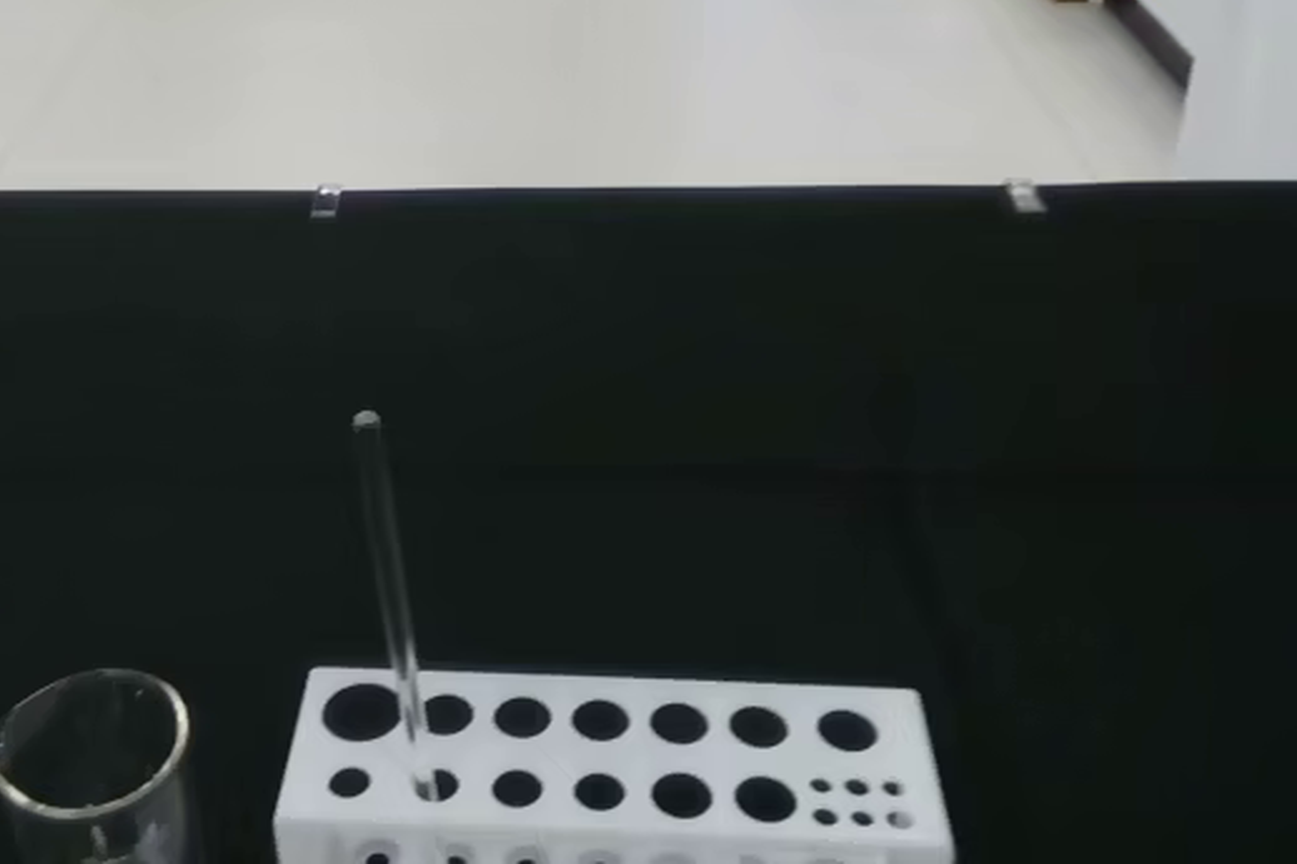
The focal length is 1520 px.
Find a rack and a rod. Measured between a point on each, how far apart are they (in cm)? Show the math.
Rack: pixel (612, 775), depth ≈ 53.6 cm
Rod: pixel (389, 594), depth ≈ 49.2 cm
Offset across the image ≈ 10.4 cm
Depth offset = 53.6 - 49.2 = 4.4 cm
Straight-line distance = √(offset across the image² + depth offset²) = √(10.4² + 4.4²) = 11.3 cm
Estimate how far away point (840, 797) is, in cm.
52.7
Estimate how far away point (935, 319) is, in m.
0.948
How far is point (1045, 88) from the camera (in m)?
2.800
